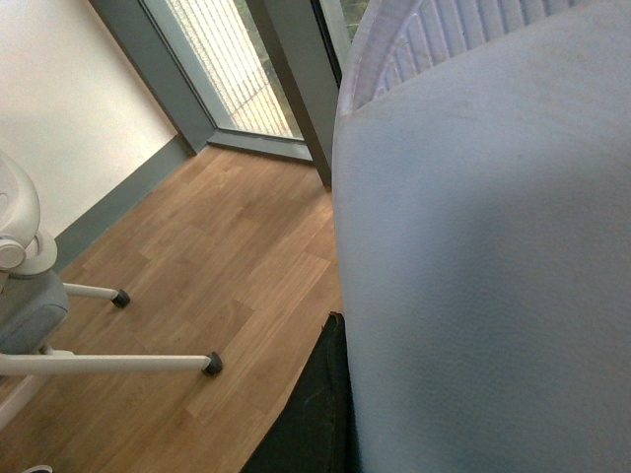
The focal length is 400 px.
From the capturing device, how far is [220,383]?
0.883 metres

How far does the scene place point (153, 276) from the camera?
3.962 ft

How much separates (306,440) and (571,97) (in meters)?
0.104

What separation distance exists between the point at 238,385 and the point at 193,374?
12.9 cm

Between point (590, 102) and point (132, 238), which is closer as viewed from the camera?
point (590, 102)

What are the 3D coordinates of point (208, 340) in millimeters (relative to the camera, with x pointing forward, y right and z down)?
(975, -264, 244)

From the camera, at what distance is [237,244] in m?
1.183

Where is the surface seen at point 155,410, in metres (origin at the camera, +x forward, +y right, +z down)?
(0.895, -0.366, 0.385)

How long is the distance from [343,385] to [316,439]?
1.1 cm

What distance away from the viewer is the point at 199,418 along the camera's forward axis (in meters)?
0.843

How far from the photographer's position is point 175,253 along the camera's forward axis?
4.094 ft

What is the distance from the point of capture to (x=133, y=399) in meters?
0.933

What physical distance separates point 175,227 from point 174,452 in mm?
751

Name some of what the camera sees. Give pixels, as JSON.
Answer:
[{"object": "white wheeled stand", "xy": [128, 364]}]

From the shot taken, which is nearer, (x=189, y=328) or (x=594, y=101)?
(x=594, y=101)

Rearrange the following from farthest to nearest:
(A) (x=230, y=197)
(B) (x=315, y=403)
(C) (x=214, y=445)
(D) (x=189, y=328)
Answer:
1. (A) (x=230, y=197)
2. (D) (x=189, y=328)
3. (C) (x=214, y=445)
4. (B) (x=315, y=403)

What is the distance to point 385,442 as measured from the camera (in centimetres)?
7.1

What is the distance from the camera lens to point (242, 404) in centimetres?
83.1
